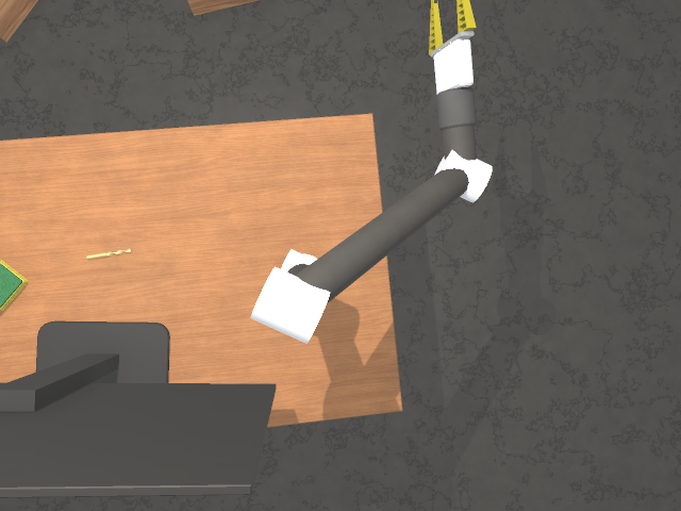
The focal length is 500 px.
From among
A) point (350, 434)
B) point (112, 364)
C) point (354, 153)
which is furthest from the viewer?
point (350, 434)

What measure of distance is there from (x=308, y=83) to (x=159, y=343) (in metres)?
1.21

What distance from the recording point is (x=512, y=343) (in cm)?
179.4

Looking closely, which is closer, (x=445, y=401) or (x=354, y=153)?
(x=354, y=153)

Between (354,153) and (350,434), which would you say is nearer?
(354,153)

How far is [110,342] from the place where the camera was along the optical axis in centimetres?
85.7

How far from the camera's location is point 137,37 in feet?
5.70

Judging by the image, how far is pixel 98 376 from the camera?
77.1 centimetres

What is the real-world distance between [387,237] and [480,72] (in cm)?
144.4

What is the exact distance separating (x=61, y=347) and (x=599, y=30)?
2034 millimetres

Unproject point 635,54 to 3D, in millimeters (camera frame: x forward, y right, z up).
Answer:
(1874, 1112, 755)

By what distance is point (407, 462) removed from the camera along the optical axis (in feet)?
5.74

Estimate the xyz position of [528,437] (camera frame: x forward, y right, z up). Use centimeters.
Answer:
(178.5, 67.3, -65.1)

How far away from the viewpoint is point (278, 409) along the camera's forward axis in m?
0.88

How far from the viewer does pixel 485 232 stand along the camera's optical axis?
5.915ft

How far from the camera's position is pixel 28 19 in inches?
67.34

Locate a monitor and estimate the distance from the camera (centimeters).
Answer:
[125,422], 55.9 centimeters

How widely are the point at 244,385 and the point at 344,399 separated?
21.7 cm
